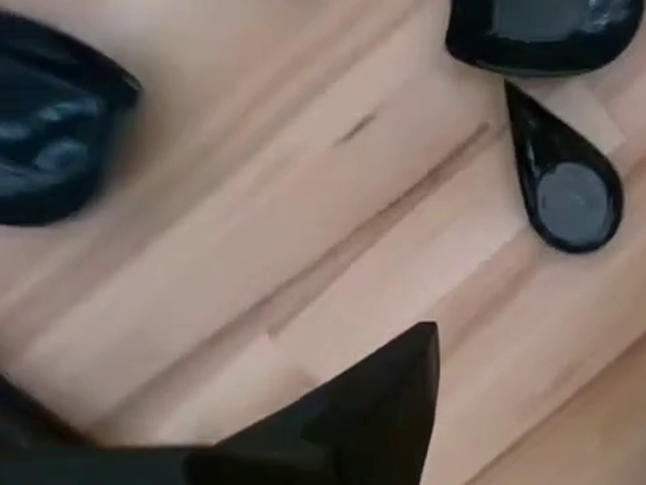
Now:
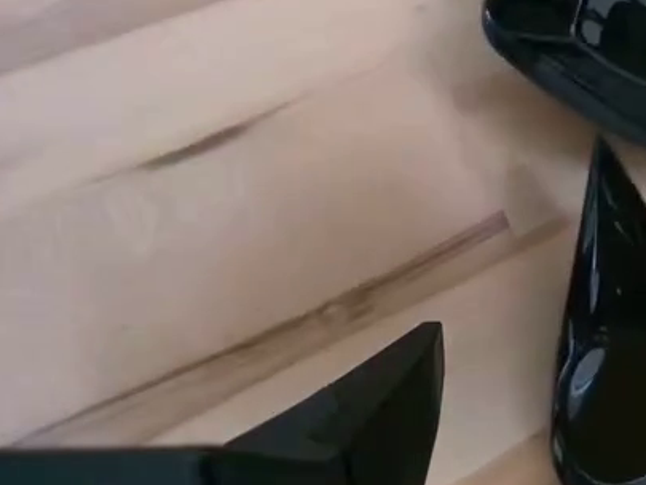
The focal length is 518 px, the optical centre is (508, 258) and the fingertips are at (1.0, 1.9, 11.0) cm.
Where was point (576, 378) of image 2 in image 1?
[539, 190]
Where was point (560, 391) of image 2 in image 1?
[529, 202]
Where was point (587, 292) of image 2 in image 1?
[526, 153]
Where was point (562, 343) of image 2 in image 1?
[520, 180]
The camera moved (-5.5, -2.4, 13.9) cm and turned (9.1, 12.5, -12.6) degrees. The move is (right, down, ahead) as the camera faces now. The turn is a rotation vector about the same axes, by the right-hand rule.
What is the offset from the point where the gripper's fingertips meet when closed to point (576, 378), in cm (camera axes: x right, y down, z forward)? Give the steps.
Same point in image 1: (539, 190)
Lens distortion: small
Without the rotation = (539, 190) rotated by (-9.1, -12.5, 12.6) degrees = (431, 268)
Disparity in x = 431 − 576 = -145 px
Pixels from centre = 431 − 508 = -77 px
Depth = (focal length × move right − pixels from centre × move ahead) ÷ disparity = (518 × (-5.5) − (-77) × 13.9) ÷ (-145) = (-2849 − (-1070.3)) ÷ (-145) = -1778.7 ÷ (-145) = 12.3 cm
Right of the camera = (x − centre x) × depth ÷ focal length = (576 − 508) × 12.3 ÷ 518 = 1.6 cm
Down from the camera = (y − centre y) × depth ÷ focal length = (378 − 258) × 12.3 ÷ 518 = 2.8 cm
From the fingertips = (right, down, depth) − fingertips = (1.6, 2.8, 12.3) − (1.0, 1.9, 11.0) = (0.6, 0.9, 1.3) cm
Would closing now pinch that exact spot? maybe
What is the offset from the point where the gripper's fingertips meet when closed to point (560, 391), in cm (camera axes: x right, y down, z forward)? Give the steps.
Same point in image 1: (529, 202)
Lens distortion: small
Without the rotation = (529, 202) rotated by (-9.1, -12.5, 12.6) degrees = (419, 277)
Disparity in x = 419 − 560 = -141 px
Pixels from centre = 419 − 508 = -89 px
Depth = (focal length × move right − pixels from centre × move ahead) ÷ disparity = (518 × (-5.5) − (-89) × 13.9) ÷ (-141) = (-2849 − (-1237.1)) ÷ (-141) = -1611.9 ÷ (-141) = 11.4 cm
Right of the camera = (x − centre x) × depth ÷ focal length = (560 − 508) × 11.4 ÷ 518 = 1.1 cm
Down from the camera = (y − centre y) × depth ÷ focal length = (391 − 258) × 11.4 ÷ 518 = 2.9 cm
From the fingertips = (right, down, depth) − fingertips = (1.1, 2.9, 11.4) − (1.0, 1.9, 11.0) = (0.1, 1.0, 0.4) cm
Would closing now pinch that exact spot? maybe
